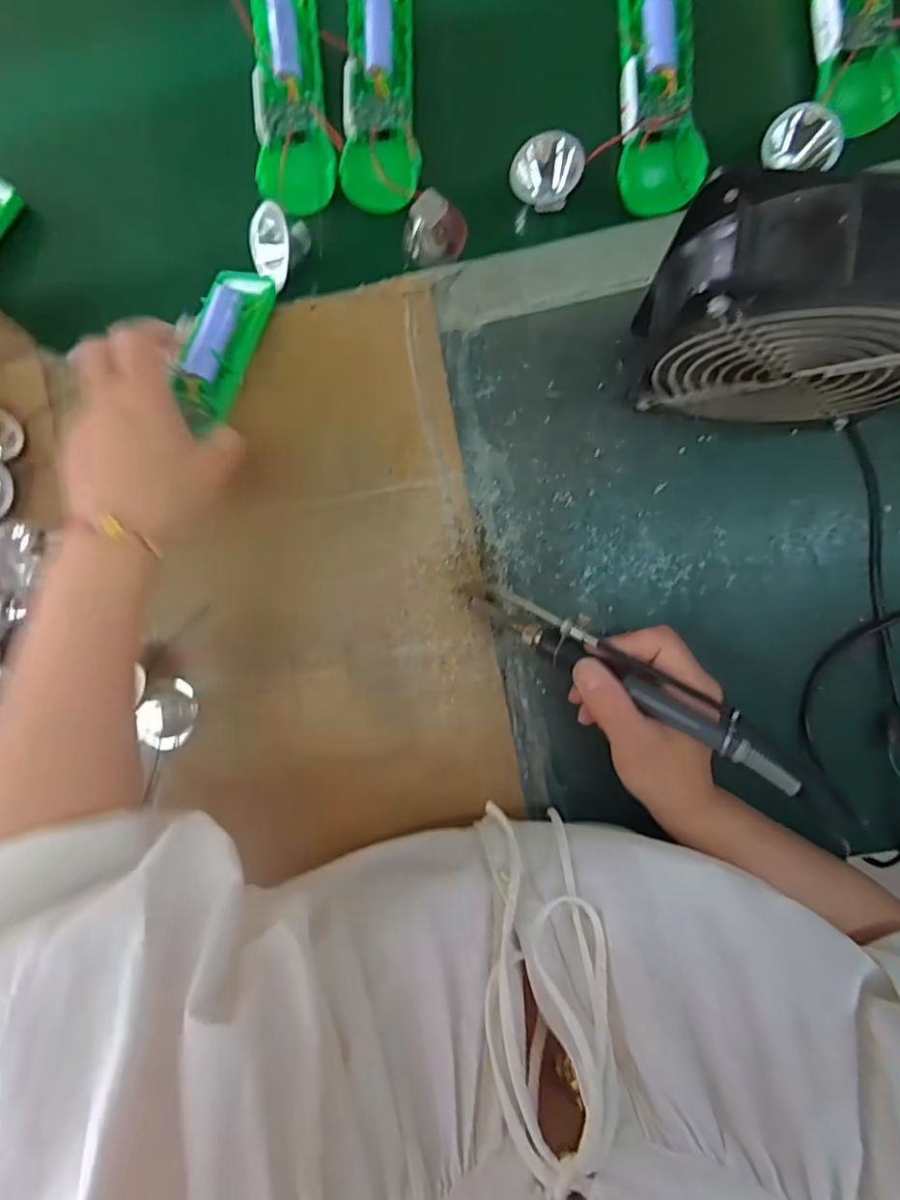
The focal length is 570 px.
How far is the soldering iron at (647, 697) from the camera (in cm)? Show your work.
Edges: (471, 600), (802, 786)
Physical span parallel to the image plane ≈ 20.7 cm
Apparent span = √((802 - 471)² + (786 - 600)²) = 380 px
Distance = focal length · physical span / apparent span = 570 · 20.7 / 380 = 31.1 cm
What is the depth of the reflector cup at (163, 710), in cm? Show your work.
Edges: (166, 678), (166, 752)
Physical span parallel to the image plane ≈ 4.9 cm
Apparent span = 752 - 678 = 74 px
Distance = focal length · physical span / apparent span = 570 · 4.9 / 74 = 37.7 cm
